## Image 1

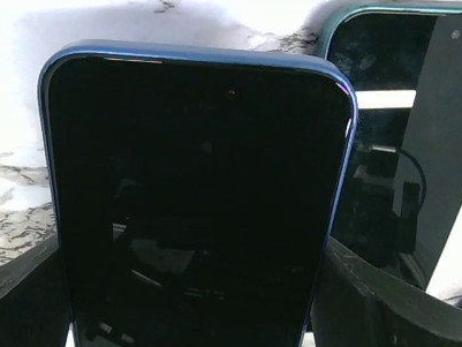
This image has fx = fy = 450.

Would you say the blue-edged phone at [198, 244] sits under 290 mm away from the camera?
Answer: Yes
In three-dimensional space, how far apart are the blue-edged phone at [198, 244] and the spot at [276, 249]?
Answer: 21 mm
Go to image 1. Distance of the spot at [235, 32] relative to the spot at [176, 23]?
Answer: 19 mm
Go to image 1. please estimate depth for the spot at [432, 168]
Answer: 174 mm
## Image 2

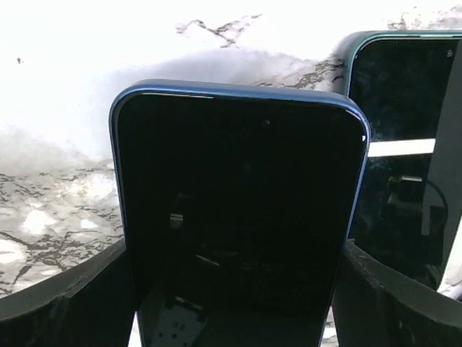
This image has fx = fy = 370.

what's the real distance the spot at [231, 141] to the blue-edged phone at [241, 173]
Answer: 10 mm
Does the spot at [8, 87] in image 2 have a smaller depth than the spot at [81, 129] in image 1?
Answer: No
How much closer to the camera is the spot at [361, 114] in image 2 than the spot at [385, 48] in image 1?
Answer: 48 mm
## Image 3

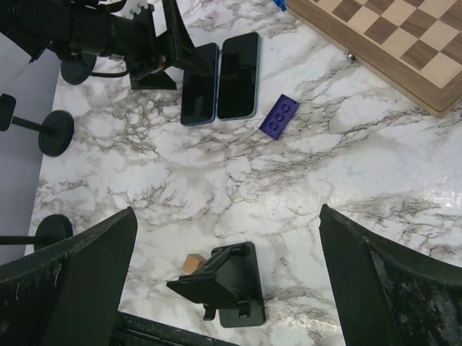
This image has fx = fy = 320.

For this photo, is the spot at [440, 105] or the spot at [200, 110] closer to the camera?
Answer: The spot at [440, 105]
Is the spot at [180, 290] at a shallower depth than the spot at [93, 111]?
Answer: Yes
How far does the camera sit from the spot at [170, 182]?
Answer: 564 mm
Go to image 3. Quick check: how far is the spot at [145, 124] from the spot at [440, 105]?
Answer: 483 mm
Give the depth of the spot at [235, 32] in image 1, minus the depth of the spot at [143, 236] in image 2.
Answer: 21 mm
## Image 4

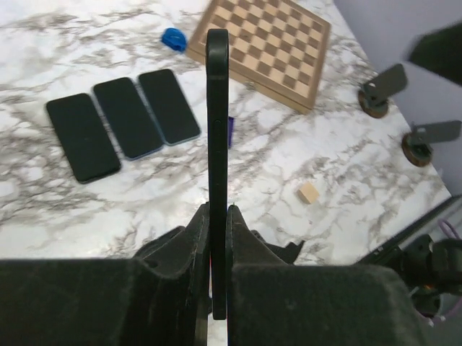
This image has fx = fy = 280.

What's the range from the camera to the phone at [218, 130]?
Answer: 104 mm
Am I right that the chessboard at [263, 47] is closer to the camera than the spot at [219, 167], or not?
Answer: No
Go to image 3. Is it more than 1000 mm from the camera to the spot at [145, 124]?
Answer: No
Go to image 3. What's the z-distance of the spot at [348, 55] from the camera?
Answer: 440 mm
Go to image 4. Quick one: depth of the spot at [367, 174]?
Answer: 628 mm
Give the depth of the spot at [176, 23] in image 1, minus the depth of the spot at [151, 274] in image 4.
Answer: 99 mm
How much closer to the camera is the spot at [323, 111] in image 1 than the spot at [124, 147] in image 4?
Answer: 356 mm
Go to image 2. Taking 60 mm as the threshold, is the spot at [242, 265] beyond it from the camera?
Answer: Yes
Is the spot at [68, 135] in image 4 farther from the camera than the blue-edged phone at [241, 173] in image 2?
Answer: Yes
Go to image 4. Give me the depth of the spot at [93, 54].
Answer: 503 mm
